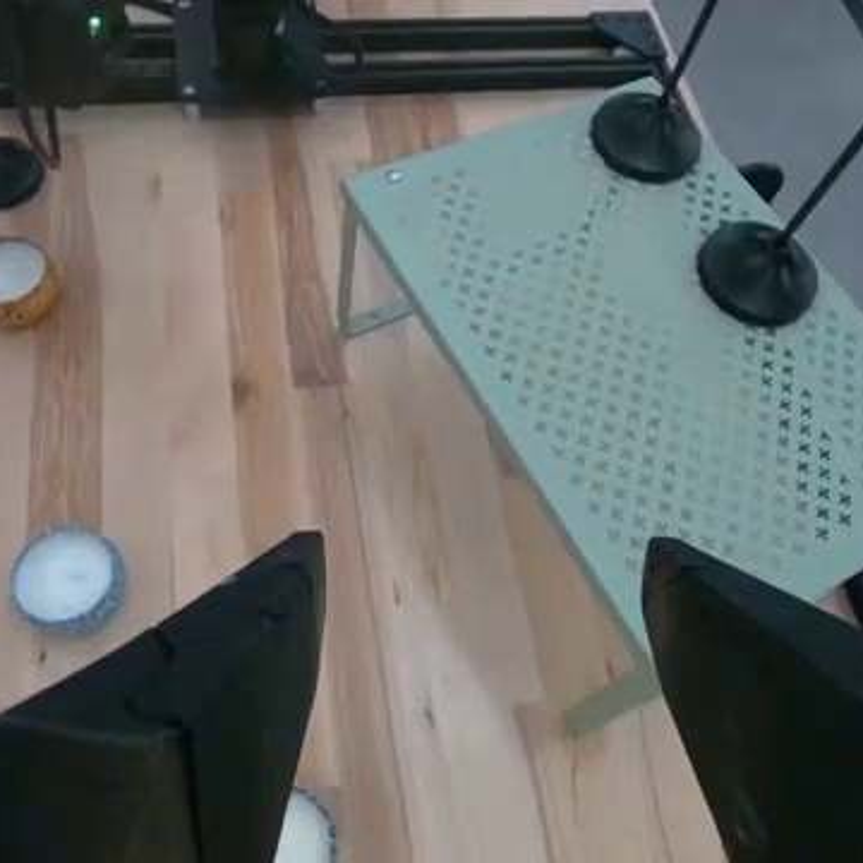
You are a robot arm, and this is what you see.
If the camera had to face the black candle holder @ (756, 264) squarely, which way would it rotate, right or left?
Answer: Right.
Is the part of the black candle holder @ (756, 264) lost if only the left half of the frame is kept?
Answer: Yes.
